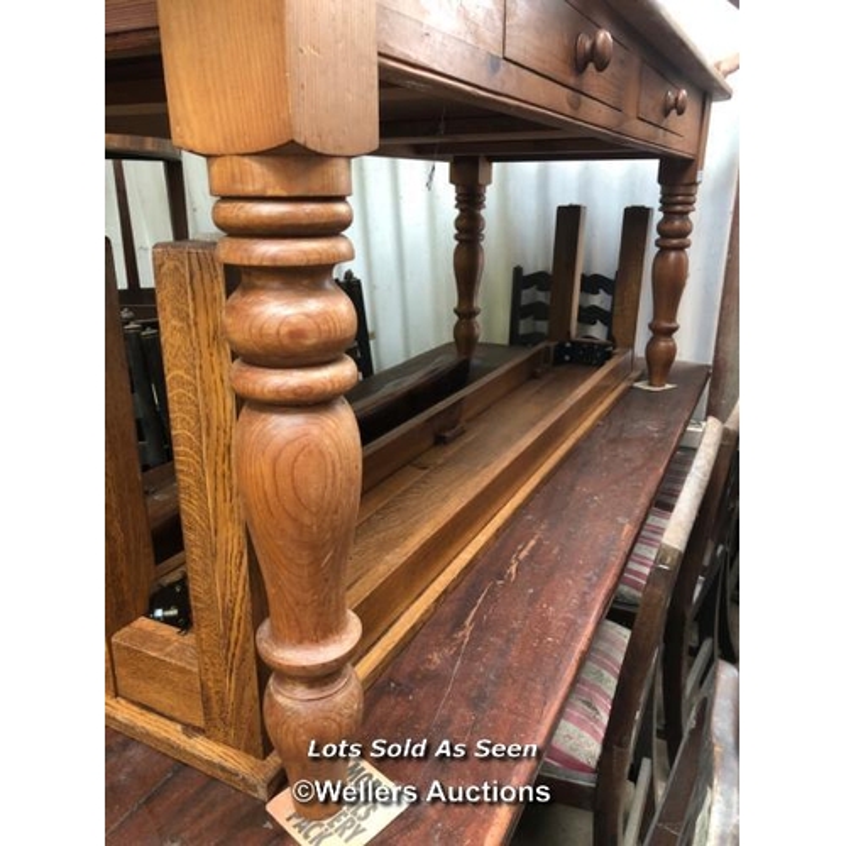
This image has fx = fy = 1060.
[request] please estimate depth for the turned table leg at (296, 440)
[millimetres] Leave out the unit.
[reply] 924
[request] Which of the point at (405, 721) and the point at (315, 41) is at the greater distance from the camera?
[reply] point at (405, 721)
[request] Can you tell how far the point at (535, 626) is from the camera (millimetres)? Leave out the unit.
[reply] 1214
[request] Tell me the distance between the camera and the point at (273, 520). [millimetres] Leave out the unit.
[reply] 941
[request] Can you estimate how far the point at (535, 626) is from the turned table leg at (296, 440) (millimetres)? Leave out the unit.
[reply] 434
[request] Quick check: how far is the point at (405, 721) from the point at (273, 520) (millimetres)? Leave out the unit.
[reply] 301
